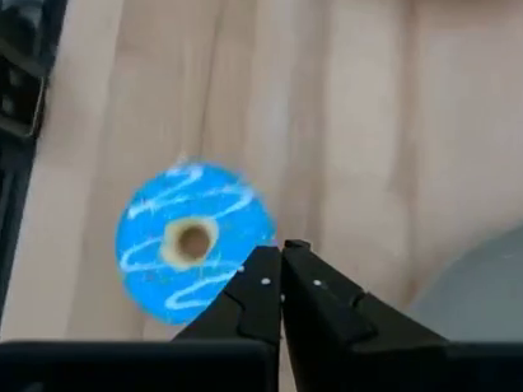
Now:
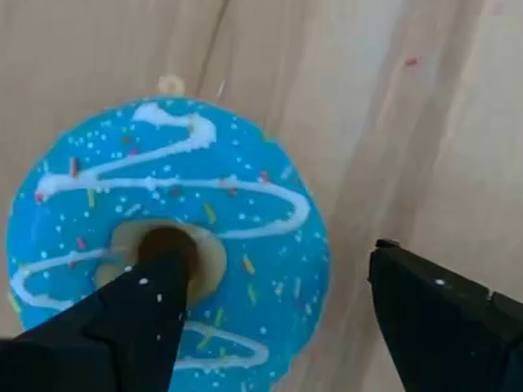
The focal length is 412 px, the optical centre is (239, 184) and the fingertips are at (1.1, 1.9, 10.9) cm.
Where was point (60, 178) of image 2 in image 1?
[138, 207]
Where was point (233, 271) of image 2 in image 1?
[225, 228]
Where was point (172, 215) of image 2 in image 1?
[190, 213]
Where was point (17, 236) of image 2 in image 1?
[121, 238]
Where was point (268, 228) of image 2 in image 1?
[234, 207]
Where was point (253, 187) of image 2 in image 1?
[224, 191]
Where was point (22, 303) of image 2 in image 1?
[124, 272]
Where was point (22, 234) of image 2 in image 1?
[124, 236]
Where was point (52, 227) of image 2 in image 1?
[137, 230]
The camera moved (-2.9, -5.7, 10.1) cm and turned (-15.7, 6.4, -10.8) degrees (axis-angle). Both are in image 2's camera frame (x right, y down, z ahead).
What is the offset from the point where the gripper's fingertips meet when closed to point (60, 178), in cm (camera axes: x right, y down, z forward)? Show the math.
Match in image 1: (138, 207)
Lens distortion: small
With the camera's turn undone = (138, 207) rotated by (15.7, -6.4, 10.8) degrees = (92, 66)
Shift in y = 66 - 178 = -112 px
Pixels from centre = 66 - 184 = -118 px
Depth = (focal length * move down - pixels from centre * move ahead) / shift = (412 * (-5.7) - (-118) * 10.1) / (-112) = (-2348.4 - (-1191.8)) / (-112) = -1156.6 / (-112) = 10.3 cm
Right of the camera = (x - centre x) * depth / focal length = (60 - 239) * 10.3 / 412 = -4.5 cm
Down from the camera = (y - centre y) * depth / focal length = (178 - 184) * 10.3 / 412 = -0.2 cm
Offset = (right, down, depth) - fingertips = (-4.5, -0.2, 10.3) - (1.1, 1.9, 10.9) = (-5.6, -2.1, -0.6) cm
If I closed now, would that point be between the fingertips? no
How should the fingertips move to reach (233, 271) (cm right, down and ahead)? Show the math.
Match in image 1: (225, 228)
Lens distortion: small
With the camera's turn undone = (225, 228) rotated by (15.7, -6.4, 10.8) degrees = (181, 107)
Shift in y = 107 - 271 = -164 px
Pixels from centre = 107 - 184 = -77 px
Depth = (focal length * move down - pixels from centre * move ahead) / shift = (412 * (-5.7) - (-77) * 10.1) / (-164) = (-2348.4 - (-777.7)) / (-164) = -1570.7 / (-164) = 9.6 cm
Right of the camera = (x - centre x) * depth / focal length = (233 - 239) * 9.6 / 412 = -0.1 cm
Down from the camera = (y - centre y) * depth / focal length = (271 - 184) * 9.6 / 412 = 2.0 cm
Offset = (right, down, depth) - fingertips = (-0.1, 2.0, 9.6) - (1.1, 1.9, 10.9) = (-1.2, 0.1, -1.3) cm
If I closed now, would that point be between the fingertips? yes
